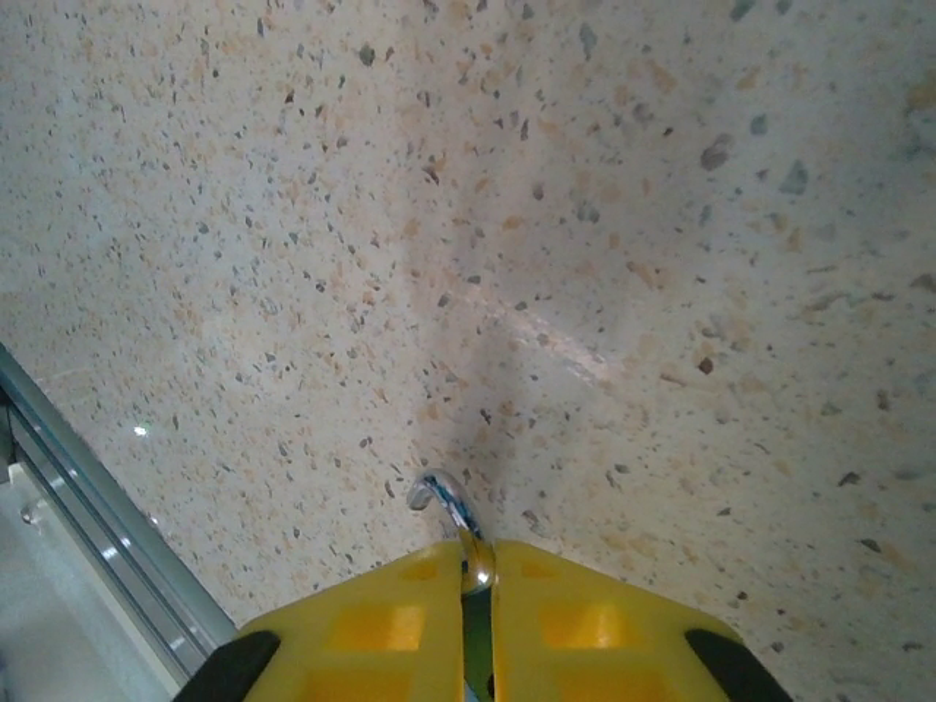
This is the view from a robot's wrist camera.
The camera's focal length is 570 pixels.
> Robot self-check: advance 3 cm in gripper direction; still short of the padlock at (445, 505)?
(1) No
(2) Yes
(1)
